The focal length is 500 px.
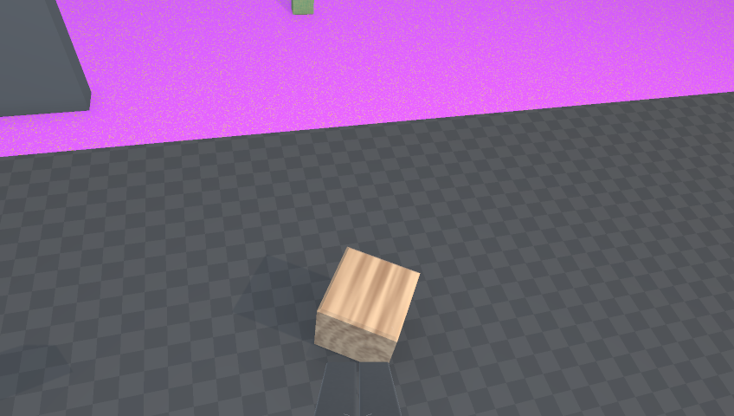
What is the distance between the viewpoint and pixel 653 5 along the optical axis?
222.2 cm

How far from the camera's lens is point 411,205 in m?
0.277

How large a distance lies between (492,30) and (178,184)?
188.9 centimetres

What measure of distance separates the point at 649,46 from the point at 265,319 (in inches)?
88.06

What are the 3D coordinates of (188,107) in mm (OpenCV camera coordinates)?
(-525, -296, 1470)

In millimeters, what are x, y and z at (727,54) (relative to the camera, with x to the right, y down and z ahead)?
(1464, -624, 2031)

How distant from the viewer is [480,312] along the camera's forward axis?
0.789 ft

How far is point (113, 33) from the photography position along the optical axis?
164.8 cm

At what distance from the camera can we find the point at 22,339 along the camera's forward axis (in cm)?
20.7

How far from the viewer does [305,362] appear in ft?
0.706

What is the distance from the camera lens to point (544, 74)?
179.1 centimetres

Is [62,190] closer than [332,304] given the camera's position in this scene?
No

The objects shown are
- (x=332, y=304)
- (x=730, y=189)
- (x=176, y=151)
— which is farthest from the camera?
(x=730, y=189)

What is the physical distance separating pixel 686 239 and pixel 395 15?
180.5 cm

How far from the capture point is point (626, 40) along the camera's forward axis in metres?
2.006

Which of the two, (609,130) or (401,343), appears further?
(609,130)

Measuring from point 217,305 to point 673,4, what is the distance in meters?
2.667
